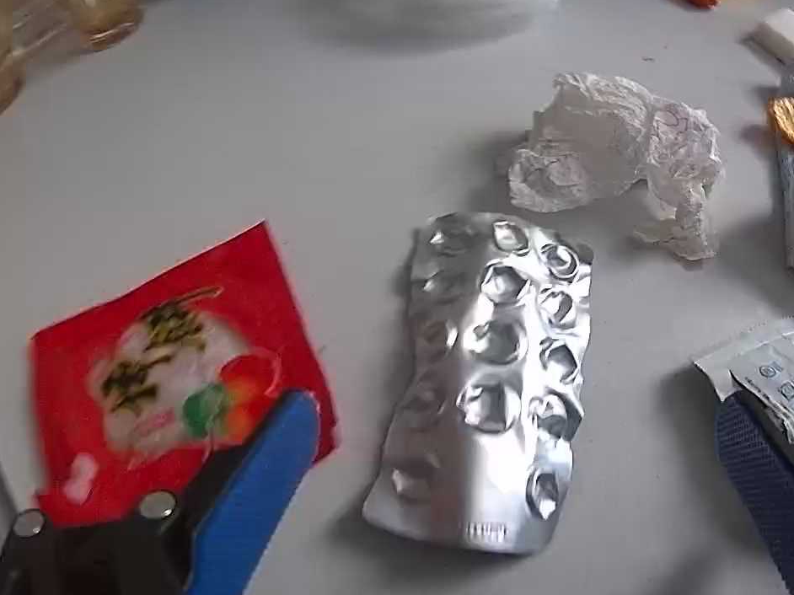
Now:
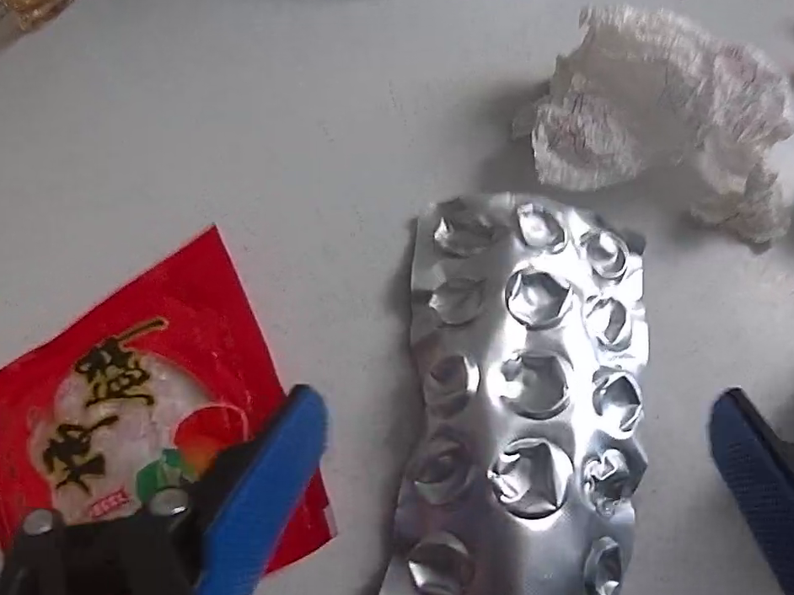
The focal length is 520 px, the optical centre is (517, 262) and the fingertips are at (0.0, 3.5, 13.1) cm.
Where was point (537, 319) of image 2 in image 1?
[502, 299]
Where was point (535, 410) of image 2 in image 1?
[495, 359]
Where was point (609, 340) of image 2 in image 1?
[557, 320]
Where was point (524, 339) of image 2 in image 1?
[491, 312]
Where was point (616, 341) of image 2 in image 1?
[563, 322]
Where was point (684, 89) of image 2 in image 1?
[628, 138]
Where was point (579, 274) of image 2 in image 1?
[538, 272]
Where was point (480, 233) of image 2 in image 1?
[465, 239]
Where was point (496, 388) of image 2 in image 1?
[467, 344]
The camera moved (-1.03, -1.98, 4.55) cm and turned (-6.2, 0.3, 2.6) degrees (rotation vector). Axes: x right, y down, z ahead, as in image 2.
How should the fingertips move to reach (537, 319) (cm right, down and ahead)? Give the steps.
In image 1: (502, 299)
Lens distortion: small
Without the rotation = (502, 299) rotated by (6.2, -0.3, -2.6) degrees = (500, 243)
Disparity in y = 243 − 319 = -76 px
Pixels from centre = 243 − 262 = -19 px
Depth = (focal length × move down − pixels from centre × move ahead) / disparity = (520 × (-1.98) − (-19) × 4.55) / (-76) = (-1029.6 − (-86.45)) / (-76) = -943.15 / (-76) = 12.4 cm
Right of the camera = (x − centre x) × depth / focal length = (537 − 517) × 12.4 / 520 = 0.5 cm
Down from the camera = (y − centre y) × depth / focal length = (319 − 262) × 12.4 / 520 = 1.4 cm
Offset = (right, down, depth) − fingertips = (0.5, 1.4, 12.4) − (0.0, 3.5, 13.1) = (0.5, -2.1, -0.7) cm
Between the fingers? no
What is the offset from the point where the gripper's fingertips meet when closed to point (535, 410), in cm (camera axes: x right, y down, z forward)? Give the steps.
In image 1: (495, 359)
Lens distortion: small
Without the rotation = (495, 359) rotated by (6.2, -0.3, -2.6) degrees = (496, 303)
Disparity in y = 303 − 410 = -107 px
Pixels from centre = 303 − 262 = 41 px
Depth = (focal length × move down − pixels from centre × move ahead) / disparity = (520 × (-1.98) − 41 × 4.55) / (-107) = (-1029.6 − 186.55) / (-107) = -1216.15 / (-107) = 11.4 cm
Right of the camera = (x − centre x) × depth / focal length = (535 − 517) × 11.4 / 520 = 0.4 cm
Down from the camera = (y − centre y) × depth / focal length = (410 − 262) × 11.4 / 520 = 3.2 cm
Offset = (right, down, depth) − fingertips = (0.4, 3.2, 11.4) − (0.0, 3.5, 13.1) = (0.4, -0.3, -1.7) cm
Between the fingers? yes
